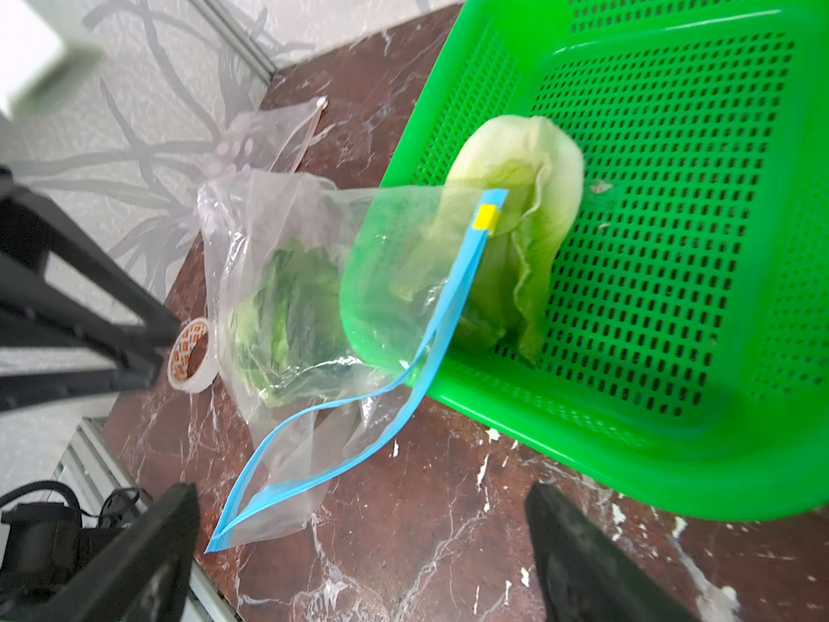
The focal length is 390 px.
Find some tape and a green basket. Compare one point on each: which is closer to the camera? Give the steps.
Tape: pixel (198, 329), depth ≈ 55.7 cm
Green basket: pixel (722, 55), depth ≈ 29.6 cm
Depths: 29.6 < 55.7
Closer to the camera: green basket
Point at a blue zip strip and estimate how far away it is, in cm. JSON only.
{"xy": [464, 269], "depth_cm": 21.1}
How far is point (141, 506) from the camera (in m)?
0.492
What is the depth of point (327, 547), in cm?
33.1
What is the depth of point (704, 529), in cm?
20.9
